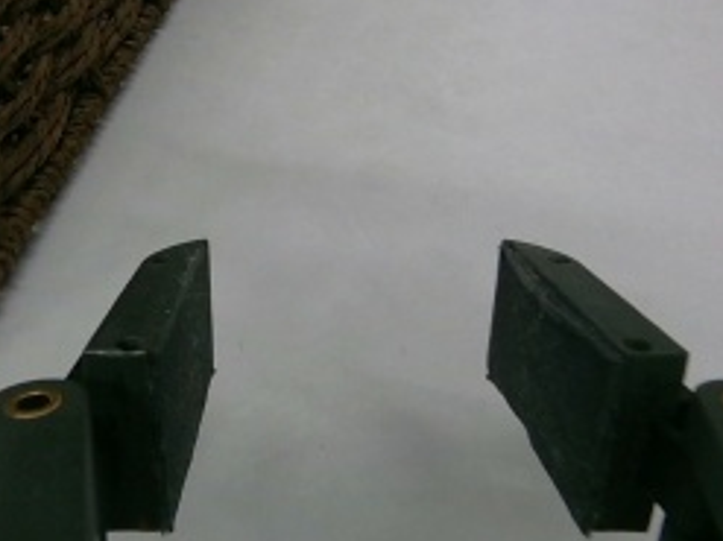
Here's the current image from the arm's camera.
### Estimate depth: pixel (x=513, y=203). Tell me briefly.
It's about 17.2 cm away.

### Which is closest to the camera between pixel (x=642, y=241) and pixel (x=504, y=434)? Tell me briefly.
That would be pixel (x=504, y=434).

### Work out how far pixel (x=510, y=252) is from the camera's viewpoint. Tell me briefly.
Estimated at 9.8 cm.

